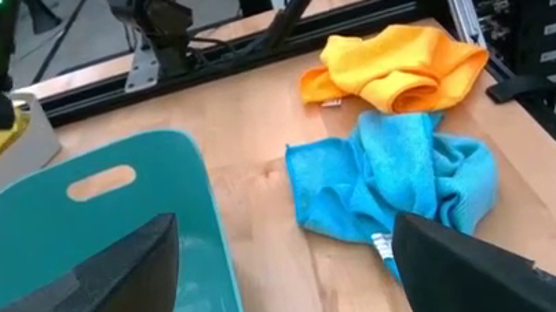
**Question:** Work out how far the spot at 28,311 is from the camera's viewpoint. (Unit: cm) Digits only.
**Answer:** 6

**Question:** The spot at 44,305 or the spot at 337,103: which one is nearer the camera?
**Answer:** spot at 44,305

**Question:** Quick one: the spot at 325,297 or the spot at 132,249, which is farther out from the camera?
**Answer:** spot at 325,297

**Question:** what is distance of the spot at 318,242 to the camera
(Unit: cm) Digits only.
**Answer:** 39

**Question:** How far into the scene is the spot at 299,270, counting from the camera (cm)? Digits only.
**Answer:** 37

